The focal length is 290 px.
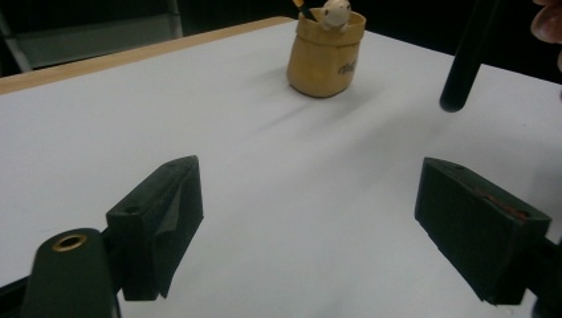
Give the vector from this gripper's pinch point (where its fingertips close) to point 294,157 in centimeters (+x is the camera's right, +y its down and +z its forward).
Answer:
(0.2, -1.0, 13.5)

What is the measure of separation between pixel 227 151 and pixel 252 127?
0.04 metres

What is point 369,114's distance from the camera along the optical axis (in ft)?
1.02

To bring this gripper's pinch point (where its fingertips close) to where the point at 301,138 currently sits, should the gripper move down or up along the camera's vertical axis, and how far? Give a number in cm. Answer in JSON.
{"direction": "up", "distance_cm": 2.7}

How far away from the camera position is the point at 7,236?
173 mm

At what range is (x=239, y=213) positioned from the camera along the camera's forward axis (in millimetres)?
199

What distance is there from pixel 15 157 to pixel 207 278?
19.2 centimetres

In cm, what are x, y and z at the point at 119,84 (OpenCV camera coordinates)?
(-18.4, -8.6, 32.6)

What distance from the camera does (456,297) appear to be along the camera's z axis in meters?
0.16

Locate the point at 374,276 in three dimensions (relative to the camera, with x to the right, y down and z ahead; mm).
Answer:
(55, 69, 170)

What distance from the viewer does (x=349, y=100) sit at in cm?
33.3

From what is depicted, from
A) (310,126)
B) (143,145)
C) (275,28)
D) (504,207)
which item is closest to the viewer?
(504,207)

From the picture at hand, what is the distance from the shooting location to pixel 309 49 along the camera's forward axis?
0.30 meters

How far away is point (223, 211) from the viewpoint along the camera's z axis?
0.20 meters

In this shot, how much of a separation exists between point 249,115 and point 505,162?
0.808 ft

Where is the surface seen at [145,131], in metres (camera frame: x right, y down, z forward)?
(-0.125, -0.025, 0.261)

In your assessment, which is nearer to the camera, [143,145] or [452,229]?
[452,229]

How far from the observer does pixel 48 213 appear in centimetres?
18.7

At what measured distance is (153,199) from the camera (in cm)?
6.9

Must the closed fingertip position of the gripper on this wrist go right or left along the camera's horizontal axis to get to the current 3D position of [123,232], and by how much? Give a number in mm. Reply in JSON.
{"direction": "left", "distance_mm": 44}

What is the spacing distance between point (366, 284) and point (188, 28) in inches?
71.82

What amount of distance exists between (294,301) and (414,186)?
0.14 metres

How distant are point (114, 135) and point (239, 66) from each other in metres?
0.19

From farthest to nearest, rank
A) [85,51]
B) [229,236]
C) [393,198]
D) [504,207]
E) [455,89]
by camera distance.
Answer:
[85,51] > [393,198] > [229,236] > [455,89] > [504,207]

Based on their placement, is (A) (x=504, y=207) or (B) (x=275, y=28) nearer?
(A) (x=504, y=207)

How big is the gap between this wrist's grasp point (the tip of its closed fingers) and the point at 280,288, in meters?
0.08

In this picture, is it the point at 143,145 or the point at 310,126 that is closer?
the point at 143,145
